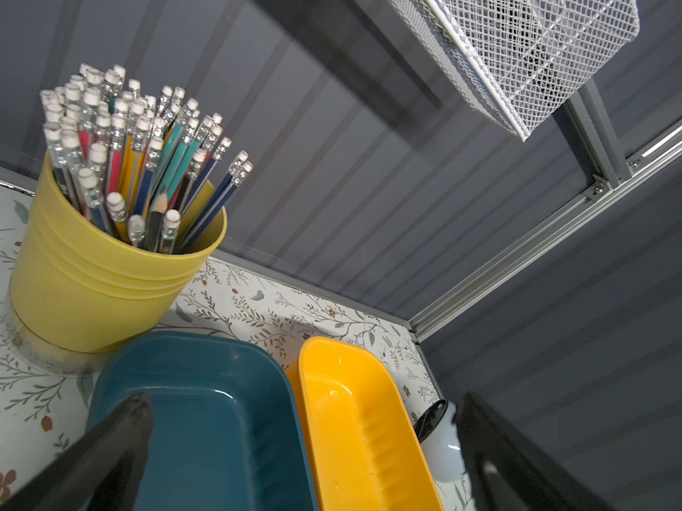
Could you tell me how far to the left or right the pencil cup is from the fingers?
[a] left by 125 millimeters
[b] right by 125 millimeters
a
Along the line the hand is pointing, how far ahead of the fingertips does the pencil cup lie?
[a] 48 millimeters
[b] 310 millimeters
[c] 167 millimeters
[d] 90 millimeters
d
